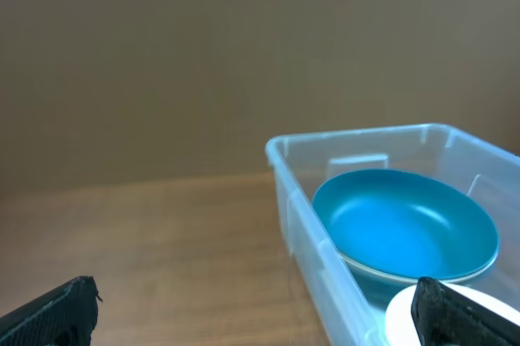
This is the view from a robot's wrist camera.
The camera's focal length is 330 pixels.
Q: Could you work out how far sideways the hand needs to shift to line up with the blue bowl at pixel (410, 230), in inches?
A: It comes to 8.0 in right.
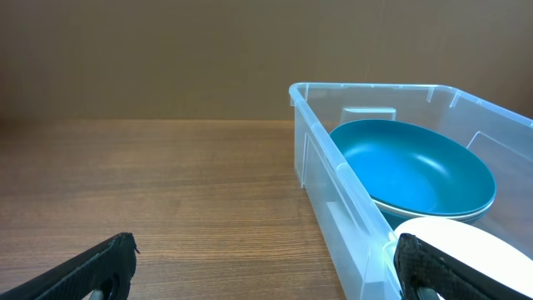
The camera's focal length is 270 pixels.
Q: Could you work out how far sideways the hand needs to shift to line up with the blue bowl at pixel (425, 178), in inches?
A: It comes to 9.0 in right.
